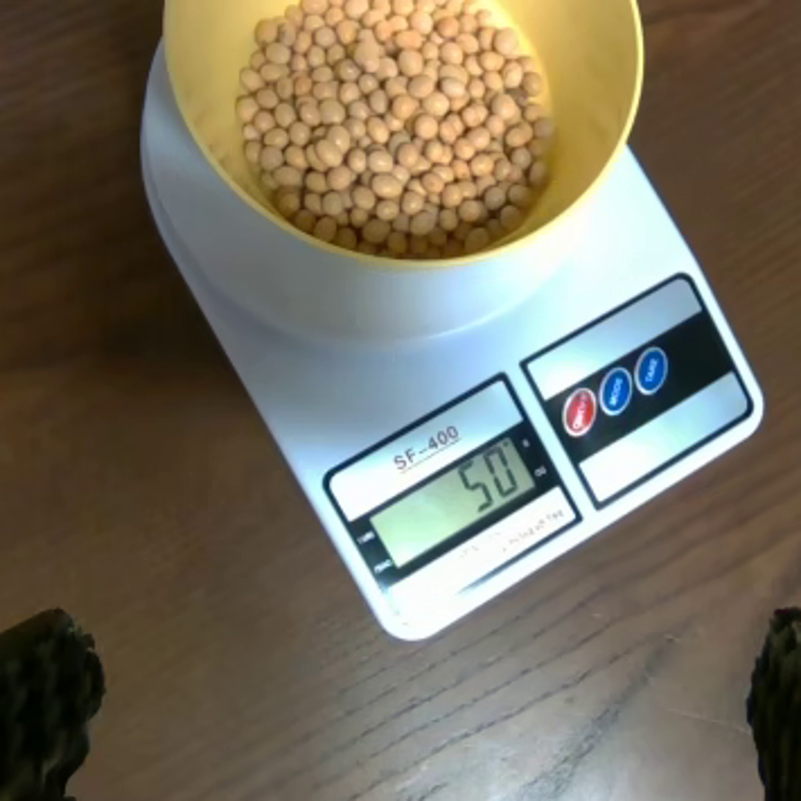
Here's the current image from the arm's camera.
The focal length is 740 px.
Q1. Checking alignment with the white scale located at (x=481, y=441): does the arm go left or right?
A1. With the gripper as reference, the white scale located at (x=481, y=441) sits to the right.

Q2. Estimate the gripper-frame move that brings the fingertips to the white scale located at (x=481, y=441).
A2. The hand-frame displacement from the fingertips to the white scale located at (x=481, y=441) is 0.015 m to the right, 0.041 m down and 0.136 m forward.

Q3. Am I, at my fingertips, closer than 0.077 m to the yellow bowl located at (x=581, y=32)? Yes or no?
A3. No

